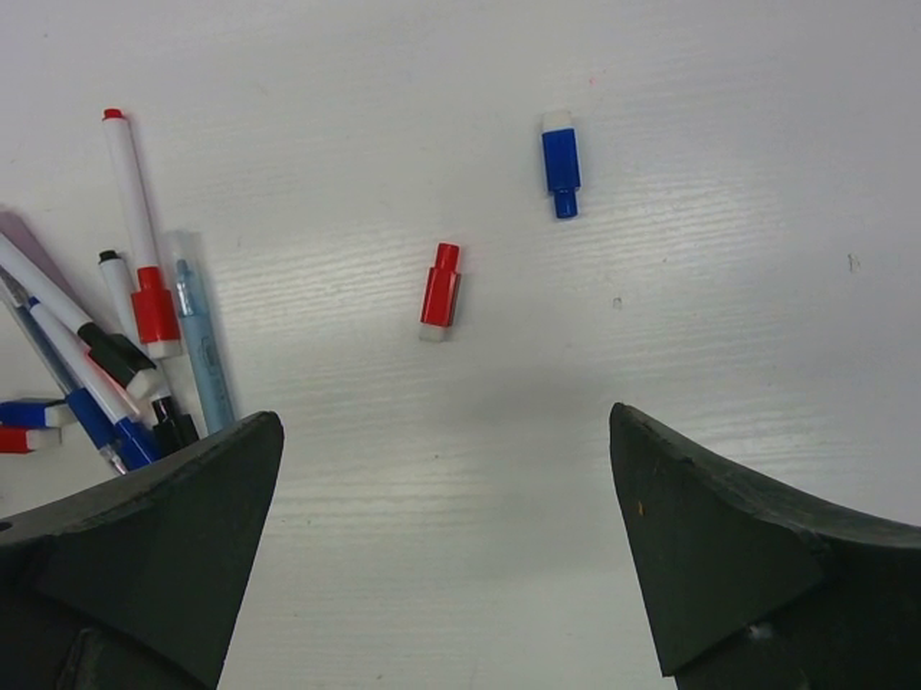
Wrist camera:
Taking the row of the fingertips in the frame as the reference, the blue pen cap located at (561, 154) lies above it.
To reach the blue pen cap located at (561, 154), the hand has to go right.
